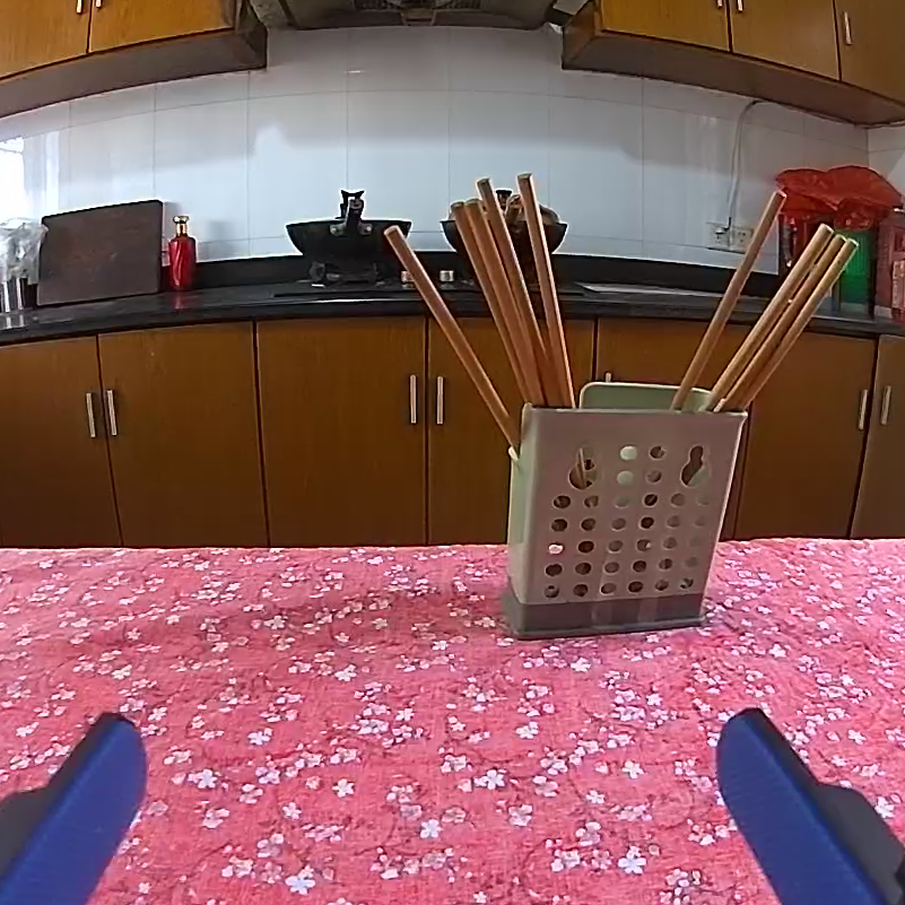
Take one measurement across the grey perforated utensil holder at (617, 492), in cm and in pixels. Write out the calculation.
Physical span ≈ 15.6 cm
Edge pixels: (615, 631), (631, 384)
Apparent span = √((631 - 615)² + (631 - 384)²) = 248 px
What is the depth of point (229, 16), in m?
1.342
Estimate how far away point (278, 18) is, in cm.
154.6
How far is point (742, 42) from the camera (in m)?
1.400
